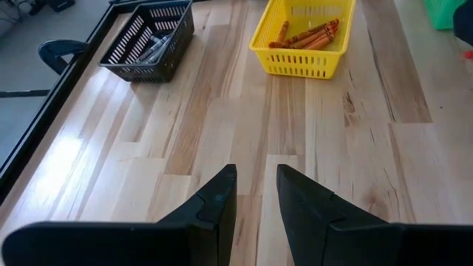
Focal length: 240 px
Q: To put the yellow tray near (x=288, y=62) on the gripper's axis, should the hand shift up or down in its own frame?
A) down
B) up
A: B) up
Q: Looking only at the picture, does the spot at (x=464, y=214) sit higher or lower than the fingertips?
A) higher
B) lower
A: B) lower
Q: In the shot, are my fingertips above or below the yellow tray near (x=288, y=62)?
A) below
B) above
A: A) below
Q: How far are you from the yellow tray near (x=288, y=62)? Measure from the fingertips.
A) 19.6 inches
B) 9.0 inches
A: B) 9.0 inches
